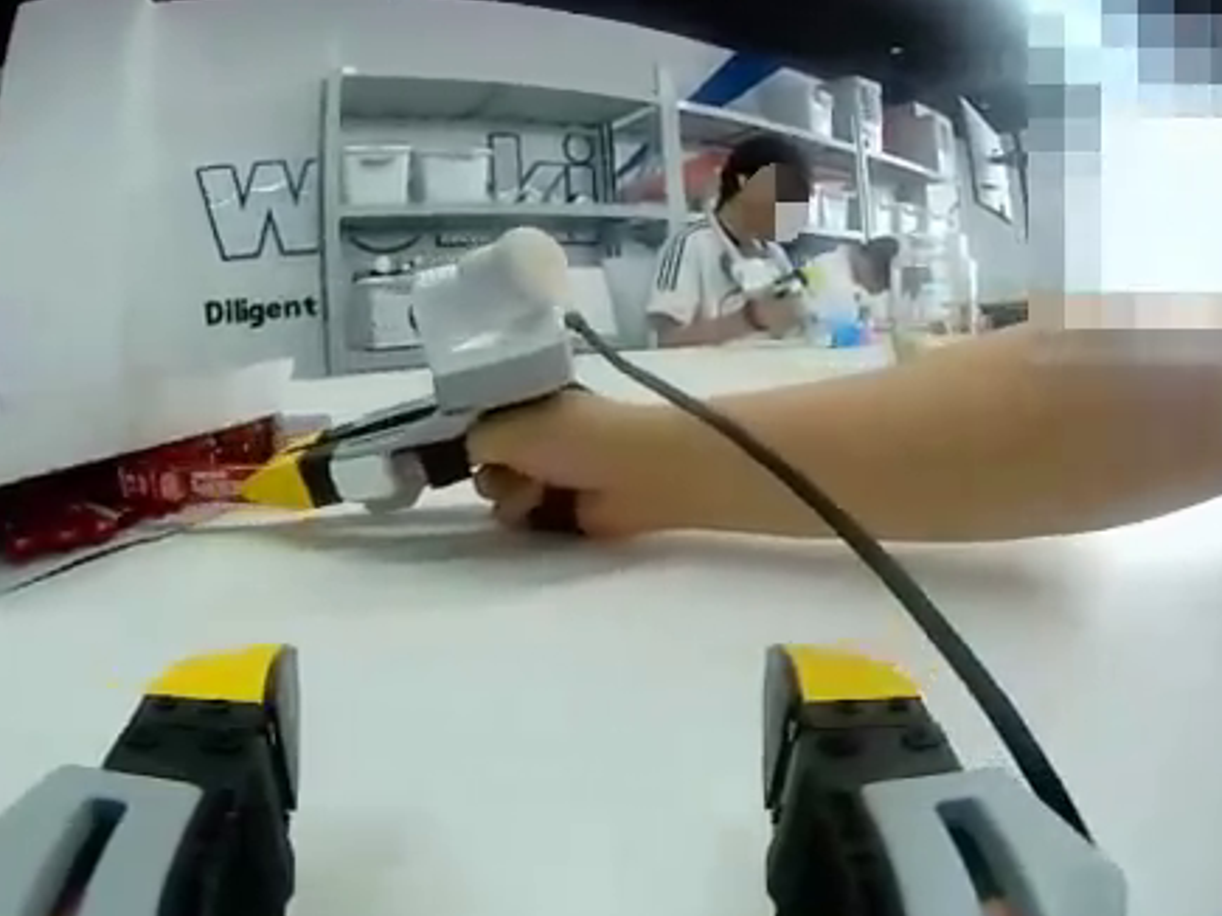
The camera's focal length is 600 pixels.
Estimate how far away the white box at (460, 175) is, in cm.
231.5
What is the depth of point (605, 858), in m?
0.103
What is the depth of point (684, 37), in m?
3.270
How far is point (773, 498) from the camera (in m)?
0.249
